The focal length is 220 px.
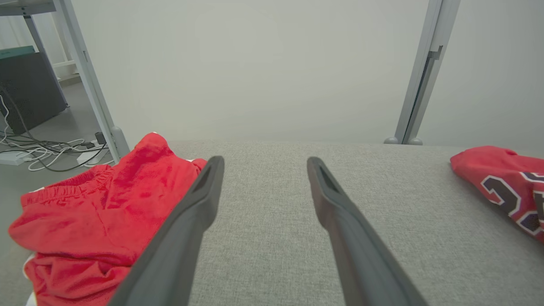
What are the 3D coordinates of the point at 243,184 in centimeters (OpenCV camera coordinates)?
(-3.8, 4.3, 28.9)

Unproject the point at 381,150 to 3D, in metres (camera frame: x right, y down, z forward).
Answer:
(0.185, -0.003, 0.365)

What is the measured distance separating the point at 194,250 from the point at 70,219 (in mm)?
203

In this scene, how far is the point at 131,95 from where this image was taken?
72.6 centimetres

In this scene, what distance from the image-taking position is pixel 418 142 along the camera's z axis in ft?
2.147

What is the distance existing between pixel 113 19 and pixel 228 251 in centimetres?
75.4

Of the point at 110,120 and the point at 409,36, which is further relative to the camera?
the point at 110,120

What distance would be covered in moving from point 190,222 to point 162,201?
19.8 cm

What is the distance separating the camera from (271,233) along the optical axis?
0.219 meters

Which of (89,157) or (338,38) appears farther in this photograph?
(89,157)

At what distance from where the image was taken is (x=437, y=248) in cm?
19.4

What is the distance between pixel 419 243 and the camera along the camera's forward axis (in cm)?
20.0

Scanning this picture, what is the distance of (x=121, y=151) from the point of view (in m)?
0.853

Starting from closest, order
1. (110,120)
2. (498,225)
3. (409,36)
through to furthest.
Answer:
(498,225) → (409,36) → (110,120)

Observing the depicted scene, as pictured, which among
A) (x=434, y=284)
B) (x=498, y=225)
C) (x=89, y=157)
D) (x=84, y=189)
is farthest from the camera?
(x=89, y=157)

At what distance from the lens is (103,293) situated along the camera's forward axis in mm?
162

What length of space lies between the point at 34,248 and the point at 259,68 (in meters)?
0.575

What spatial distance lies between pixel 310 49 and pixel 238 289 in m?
0.571

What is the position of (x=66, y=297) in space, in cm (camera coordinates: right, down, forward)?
(-15.1, 10.7, 15.2)

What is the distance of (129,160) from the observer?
282mm

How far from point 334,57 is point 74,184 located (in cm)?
60.3

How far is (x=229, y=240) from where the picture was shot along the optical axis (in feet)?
0.704

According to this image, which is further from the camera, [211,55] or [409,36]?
[211,55]
